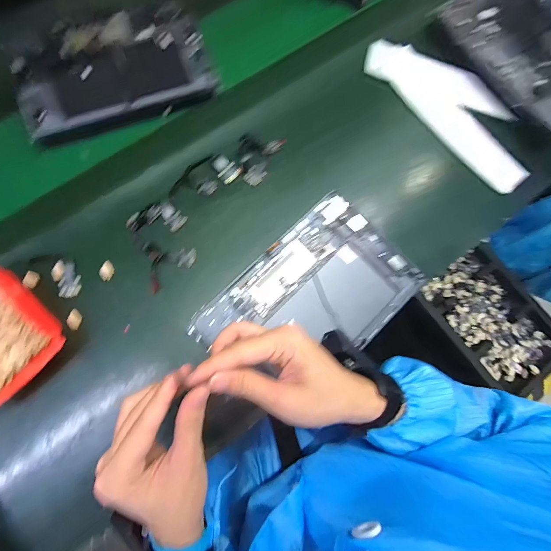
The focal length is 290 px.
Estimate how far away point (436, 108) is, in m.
0.439
